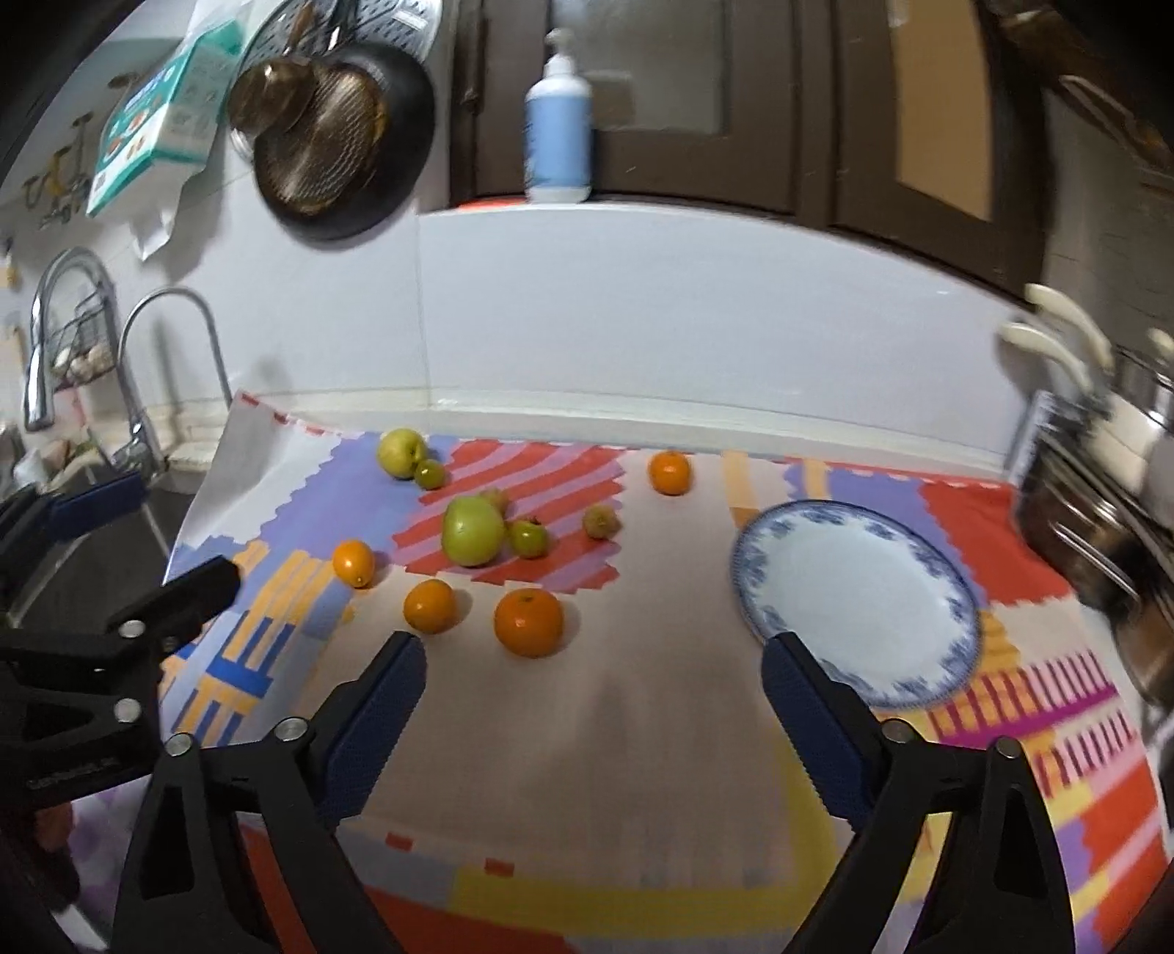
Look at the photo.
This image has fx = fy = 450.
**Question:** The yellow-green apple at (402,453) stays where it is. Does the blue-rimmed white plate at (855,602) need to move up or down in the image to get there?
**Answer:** Up

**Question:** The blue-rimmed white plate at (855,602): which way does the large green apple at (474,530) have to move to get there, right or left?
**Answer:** Right

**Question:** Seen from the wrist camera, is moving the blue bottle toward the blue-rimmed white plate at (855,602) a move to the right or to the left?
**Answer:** Right

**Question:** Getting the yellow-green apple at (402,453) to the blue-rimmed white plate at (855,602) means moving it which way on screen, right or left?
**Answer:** Right

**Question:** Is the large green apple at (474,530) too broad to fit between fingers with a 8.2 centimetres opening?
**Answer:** No

